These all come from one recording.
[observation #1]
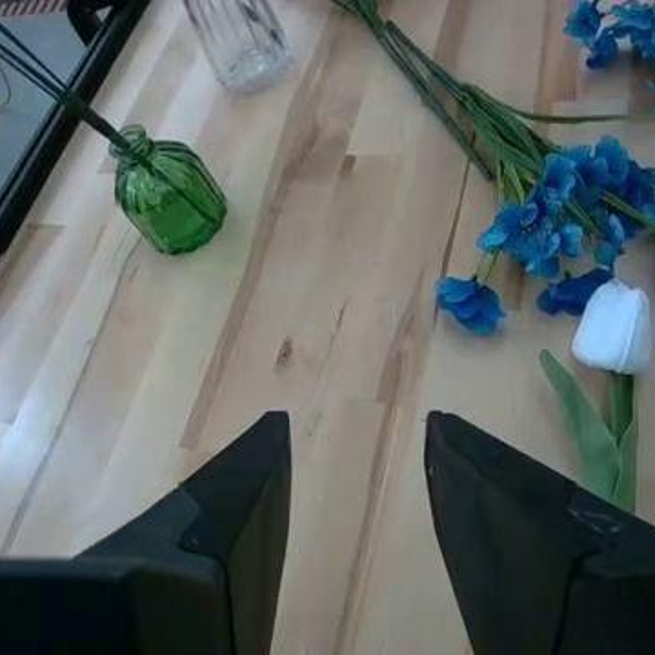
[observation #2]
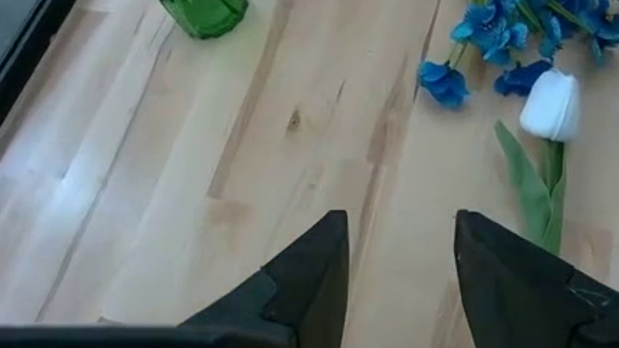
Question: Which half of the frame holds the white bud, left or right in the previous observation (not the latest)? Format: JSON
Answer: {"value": "right"}

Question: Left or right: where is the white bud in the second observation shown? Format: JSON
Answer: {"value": "right"}

